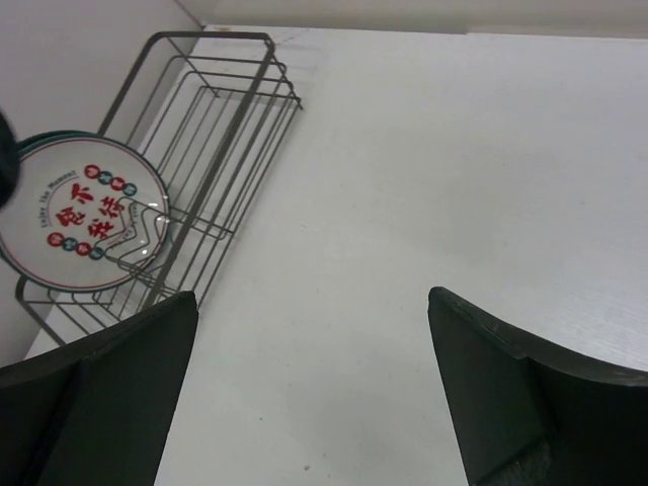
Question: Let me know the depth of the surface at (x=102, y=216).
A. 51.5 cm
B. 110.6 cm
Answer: A. 51.5 cm

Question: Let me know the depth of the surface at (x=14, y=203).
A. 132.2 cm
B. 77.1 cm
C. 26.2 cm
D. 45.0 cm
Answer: D. 45.0 cm

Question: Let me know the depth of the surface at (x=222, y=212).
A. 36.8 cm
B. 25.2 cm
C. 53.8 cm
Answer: C. 53.8 cm

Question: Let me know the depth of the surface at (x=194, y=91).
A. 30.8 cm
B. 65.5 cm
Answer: B. 65.5 cm

